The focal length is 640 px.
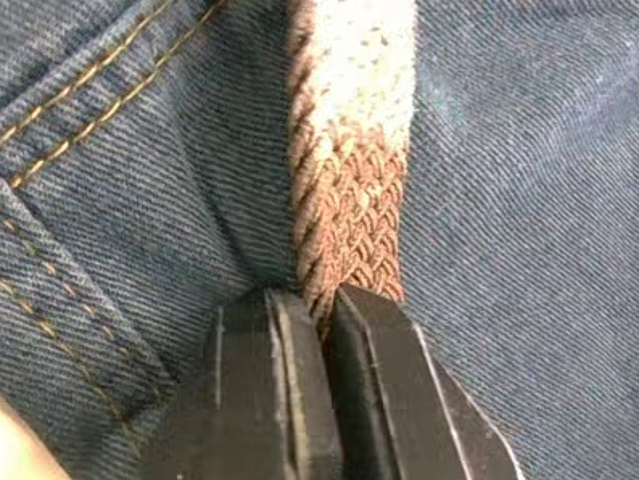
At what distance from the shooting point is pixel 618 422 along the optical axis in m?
0.125

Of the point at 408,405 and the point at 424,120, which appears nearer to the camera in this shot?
the point at 408,405

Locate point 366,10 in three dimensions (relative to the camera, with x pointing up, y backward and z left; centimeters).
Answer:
(3.1, -8.9, -0.6)

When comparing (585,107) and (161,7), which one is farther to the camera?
(585,107)

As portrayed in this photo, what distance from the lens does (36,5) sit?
0.260 feet

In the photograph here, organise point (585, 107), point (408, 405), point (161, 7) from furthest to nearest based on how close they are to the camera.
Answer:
point (585, 107), point (161, 7), point (408, 405)

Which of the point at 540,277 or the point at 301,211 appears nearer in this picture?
the point at 301,211

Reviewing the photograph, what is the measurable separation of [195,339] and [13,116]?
0.039m

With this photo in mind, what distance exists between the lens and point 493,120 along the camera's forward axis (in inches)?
4.47

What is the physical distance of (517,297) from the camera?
0.118 meters

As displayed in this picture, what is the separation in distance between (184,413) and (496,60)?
85 millimetres

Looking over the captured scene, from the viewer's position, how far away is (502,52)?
0.117 metres

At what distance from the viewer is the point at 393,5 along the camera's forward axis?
93 mm

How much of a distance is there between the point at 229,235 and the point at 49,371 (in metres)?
0.031

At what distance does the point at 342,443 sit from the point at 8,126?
5.6 cm

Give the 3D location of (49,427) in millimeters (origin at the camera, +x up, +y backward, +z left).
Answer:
(-25, -83, 37)

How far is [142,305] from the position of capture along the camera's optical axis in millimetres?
89

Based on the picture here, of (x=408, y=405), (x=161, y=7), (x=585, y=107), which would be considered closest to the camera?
(x=408, y=405)

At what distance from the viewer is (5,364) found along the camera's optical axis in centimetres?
7.9

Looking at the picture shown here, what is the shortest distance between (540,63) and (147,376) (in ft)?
0.289

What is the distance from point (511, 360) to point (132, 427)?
2.68 inches

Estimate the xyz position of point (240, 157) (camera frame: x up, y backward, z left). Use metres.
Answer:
(0.012, -0.094, 0.012)

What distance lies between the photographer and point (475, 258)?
0.373 feet
